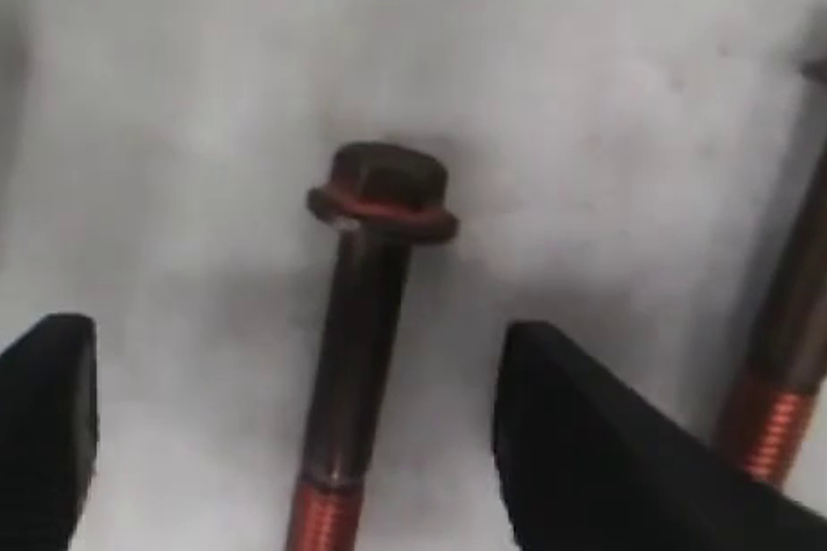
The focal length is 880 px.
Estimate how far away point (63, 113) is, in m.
0.136
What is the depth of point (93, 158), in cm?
13.6
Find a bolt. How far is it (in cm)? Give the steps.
Location: (366, 292)
Edge pixels: (356, 540), (388, 144)
Size in the image = √((388 - 356)² + (540 - 144)²) = 397 px
Real size ≈ 5.8 cm
Depth = focal length · real size / size in the image = 880 · 5.8 / 397 = 12.9 cm
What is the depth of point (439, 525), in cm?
13.3
